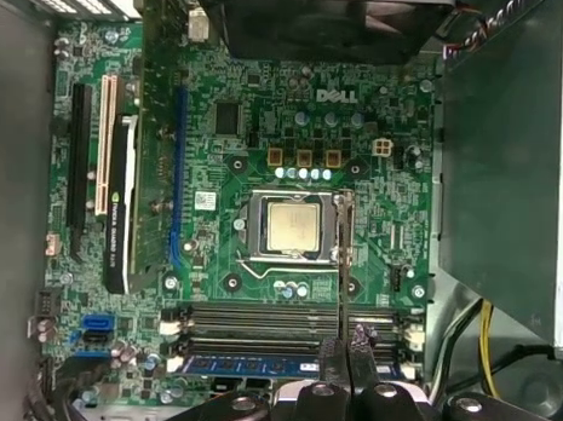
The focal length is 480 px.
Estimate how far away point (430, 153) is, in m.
0.309
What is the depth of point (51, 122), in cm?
30.1
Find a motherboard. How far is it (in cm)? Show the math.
Position in the image: (217, 180)
Edge pixels: (50, 192), (428, 225)
Size in pixels = √((428 - 50)² + (225 - 192)²) = 379 px
True size ≈ 24.2 cm
Depth = focal length · true size / size in pixels = 480 · 24.2 / 379 = 30.6 cm
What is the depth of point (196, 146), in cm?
30.5
